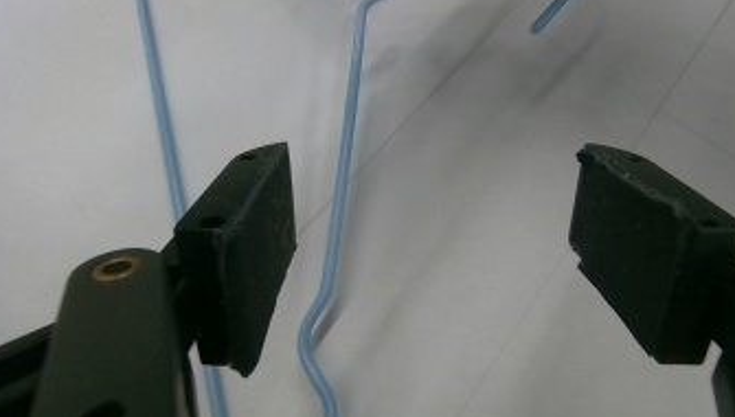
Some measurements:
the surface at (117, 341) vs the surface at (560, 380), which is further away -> The surface at (560, 380).
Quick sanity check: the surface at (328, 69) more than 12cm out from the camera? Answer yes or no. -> Yes.
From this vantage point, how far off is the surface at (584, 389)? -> 17.6cm.
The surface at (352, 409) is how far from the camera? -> 17.3cm.
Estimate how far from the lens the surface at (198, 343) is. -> 8.3cm.
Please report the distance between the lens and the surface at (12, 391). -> 6.8cm.
